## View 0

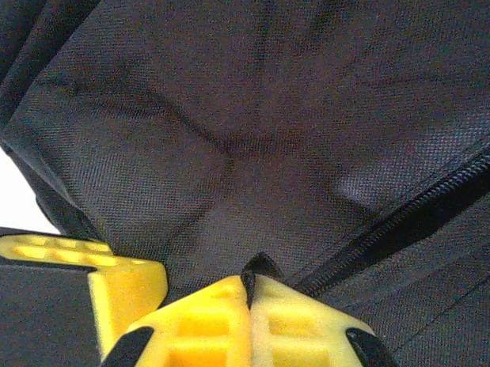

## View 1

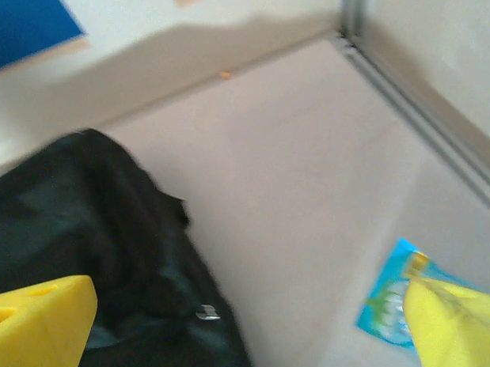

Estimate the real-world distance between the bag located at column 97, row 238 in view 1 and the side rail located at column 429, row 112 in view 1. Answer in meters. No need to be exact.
0.41

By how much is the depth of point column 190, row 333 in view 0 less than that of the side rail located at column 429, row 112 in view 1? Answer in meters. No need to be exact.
0.32

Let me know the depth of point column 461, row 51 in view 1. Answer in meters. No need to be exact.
0.36

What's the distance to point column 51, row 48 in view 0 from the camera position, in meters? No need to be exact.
0.15

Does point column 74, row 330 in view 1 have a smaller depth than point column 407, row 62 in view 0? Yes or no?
yes

